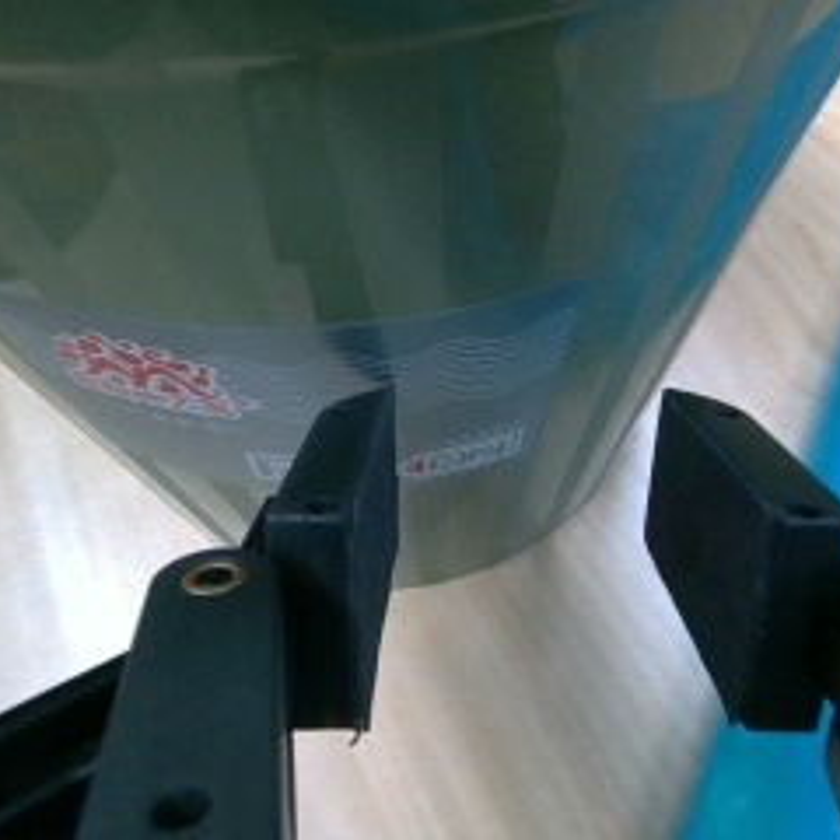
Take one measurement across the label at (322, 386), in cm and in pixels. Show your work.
Actual span ≈ 8.0 cm
Edges: (58, 388), (551, 385)
Span in pixels = √((551 − 58)² + (388 − 385)²) = 493 px
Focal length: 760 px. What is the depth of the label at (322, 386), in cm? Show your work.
Distance = focal length × actual span ÷ span in pixels = 760 × 8.0 ÷ 493 = 12.3 cm
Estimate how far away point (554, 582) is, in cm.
20.8
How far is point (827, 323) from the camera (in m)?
0.252
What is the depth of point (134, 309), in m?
0.094
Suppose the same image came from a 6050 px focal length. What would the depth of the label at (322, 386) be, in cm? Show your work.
Distance = focal length × actual span ÷ span in pixels = 6050 × 8.0 ÷ 493 = 98.2 cm
